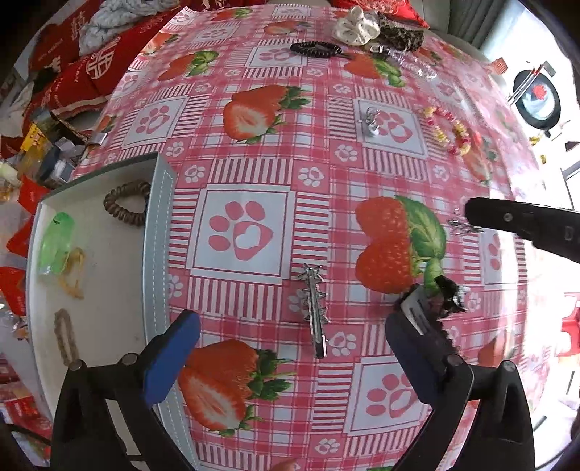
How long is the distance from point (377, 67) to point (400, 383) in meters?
0.358

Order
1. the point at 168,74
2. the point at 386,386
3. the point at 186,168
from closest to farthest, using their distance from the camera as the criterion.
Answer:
1. the point at 386,386
2. the point at 186,168
3. the point at 168,74

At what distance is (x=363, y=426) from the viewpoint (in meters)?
0.129

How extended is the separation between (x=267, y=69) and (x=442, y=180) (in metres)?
0.230

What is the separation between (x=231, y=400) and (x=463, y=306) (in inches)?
7.39

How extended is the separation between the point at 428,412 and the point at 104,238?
12.93 inches

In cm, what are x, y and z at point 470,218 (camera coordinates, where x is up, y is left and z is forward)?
(1.9, -12.0, 11.4)

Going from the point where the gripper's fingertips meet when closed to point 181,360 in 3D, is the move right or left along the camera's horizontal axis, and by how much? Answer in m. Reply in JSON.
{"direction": "left", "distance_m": 0.048}

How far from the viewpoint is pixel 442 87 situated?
8.33 inches

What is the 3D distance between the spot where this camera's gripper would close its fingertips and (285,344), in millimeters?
34

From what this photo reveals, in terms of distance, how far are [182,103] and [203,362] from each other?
0.843 ft

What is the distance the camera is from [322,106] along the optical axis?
0.188 meters

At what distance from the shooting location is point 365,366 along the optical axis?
0.140 metres

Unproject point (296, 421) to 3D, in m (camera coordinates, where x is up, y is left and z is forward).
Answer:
(-0.131, -0.003, 0.131)

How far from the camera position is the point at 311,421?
131 mm

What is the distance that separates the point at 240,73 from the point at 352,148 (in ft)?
0.549

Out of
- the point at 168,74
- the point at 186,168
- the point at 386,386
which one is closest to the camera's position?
the point at 386,386

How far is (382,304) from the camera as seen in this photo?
149 millimetres

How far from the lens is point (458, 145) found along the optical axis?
186 mm

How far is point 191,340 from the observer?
0.091 meters

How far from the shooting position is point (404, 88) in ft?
0.666

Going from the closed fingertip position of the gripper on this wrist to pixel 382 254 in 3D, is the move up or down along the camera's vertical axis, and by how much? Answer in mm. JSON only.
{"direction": "up", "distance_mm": 29}

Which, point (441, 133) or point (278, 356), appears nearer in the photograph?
point (278, 356)

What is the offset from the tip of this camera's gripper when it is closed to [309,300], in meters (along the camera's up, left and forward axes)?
(0.000, -0.011, 0.014)

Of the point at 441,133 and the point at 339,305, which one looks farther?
the point at 441,133

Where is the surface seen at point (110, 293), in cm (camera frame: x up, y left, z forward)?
(-3.9, 15.5, 14.1)

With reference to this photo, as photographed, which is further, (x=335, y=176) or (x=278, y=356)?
(x=335, y=176)
